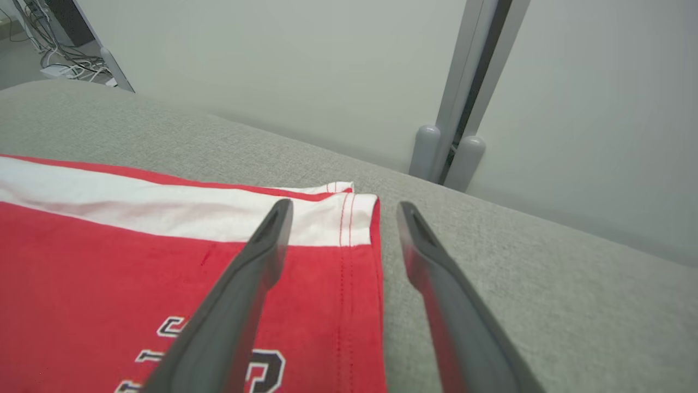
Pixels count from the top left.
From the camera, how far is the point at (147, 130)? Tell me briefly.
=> Roughly 9.9 inches from the viewpoint.
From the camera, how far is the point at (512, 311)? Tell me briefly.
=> Roughly 5.7 inches from the viewpoint.
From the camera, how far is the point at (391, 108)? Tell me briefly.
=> Roughly 16.7 inches from the viewpoint.
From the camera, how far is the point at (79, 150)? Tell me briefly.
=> Roughly 8.7 inches from the viewpoint.
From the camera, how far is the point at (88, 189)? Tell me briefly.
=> Roughly 7.4 inches from the viewpoint.
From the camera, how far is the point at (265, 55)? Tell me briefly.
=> Roughly 17.9 inches from the viewpoint.
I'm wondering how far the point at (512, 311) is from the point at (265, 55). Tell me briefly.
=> Estimated: 19.4 inches.
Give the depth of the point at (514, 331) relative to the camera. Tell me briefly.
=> Around 5.4 inches.
